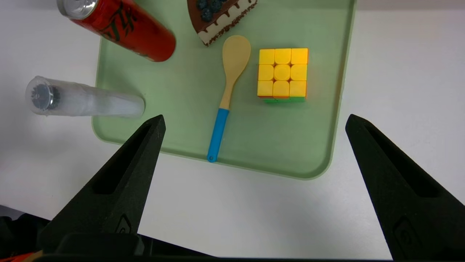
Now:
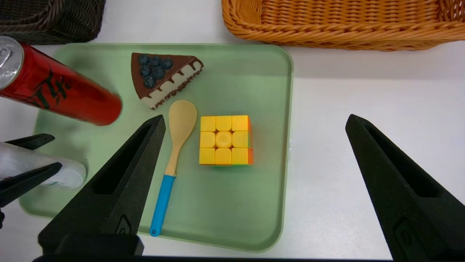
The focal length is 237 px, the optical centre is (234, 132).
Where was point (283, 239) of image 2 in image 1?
[330, 170]
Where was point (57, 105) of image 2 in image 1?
[125, 37]
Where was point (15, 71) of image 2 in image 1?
[94, 2]
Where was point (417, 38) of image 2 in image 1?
out of view
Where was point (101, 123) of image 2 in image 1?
[158, 59]
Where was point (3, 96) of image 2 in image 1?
[84, 26]
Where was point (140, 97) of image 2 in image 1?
[197, 31]
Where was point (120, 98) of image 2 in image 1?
[174, 35]
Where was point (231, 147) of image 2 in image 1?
[289, 80]
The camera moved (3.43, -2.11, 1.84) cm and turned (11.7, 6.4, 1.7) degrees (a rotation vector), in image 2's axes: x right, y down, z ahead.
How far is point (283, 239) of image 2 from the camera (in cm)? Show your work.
Match in image 1: (330, 170)
Lens distortion: small
With the camera's turn undone = (330, 170) rotated by (-11.7, -6.4, -1.7) degrees = (306, 217)
Parallax in x = 306 - 283 = 23 px
Pixels from centre = 306 - 234 = 72 px
Depth = (focal length × move right - pixels from centre × move ahead) / parallax = (237 × 3.43 - 72 × 1.84) / 23 = (812.91 - 132.48) / 23 = 680.43 / 23 = 29.6 cm
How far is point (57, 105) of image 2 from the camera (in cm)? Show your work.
Match in image 1: (125, 37)
Lens distortion: small
With the camera's turn undone = (125, 37) rotated by (-11.7, -6.4, -1.7) degrees = (97, 89)
Parallax in x = 97 - 57 = 40 px
Pixels from centre = 97 - 234 = -137 px
Depth = (focal length × move right - pixels from centre × move ahead) / parallax = (237 × 3.43 - (-137) × 1.84) / 40 = (812.91 - (-252.08)) / 40 = 1064.99 / 40 = 26.6 cm
